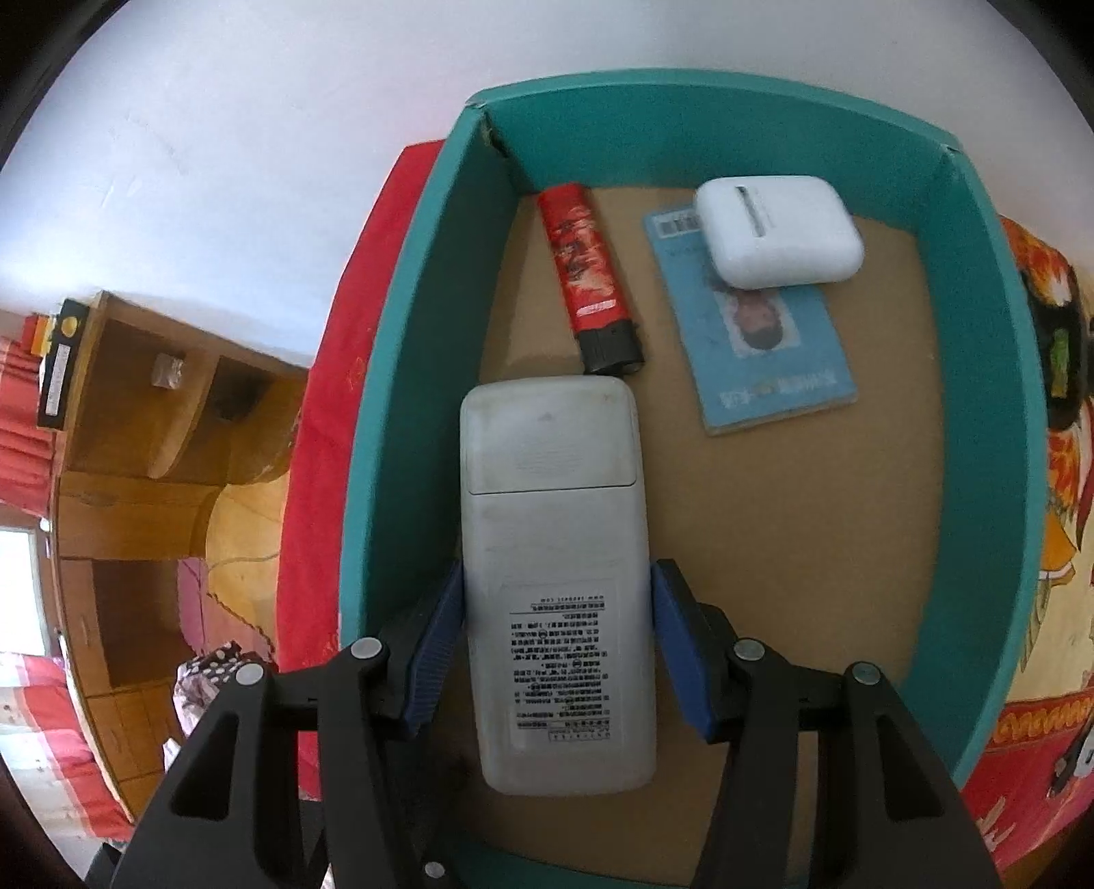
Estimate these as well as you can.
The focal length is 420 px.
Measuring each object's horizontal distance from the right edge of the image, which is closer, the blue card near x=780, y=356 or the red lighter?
the blue card
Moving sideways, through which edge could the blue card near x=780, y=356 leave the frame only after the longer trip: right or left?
left
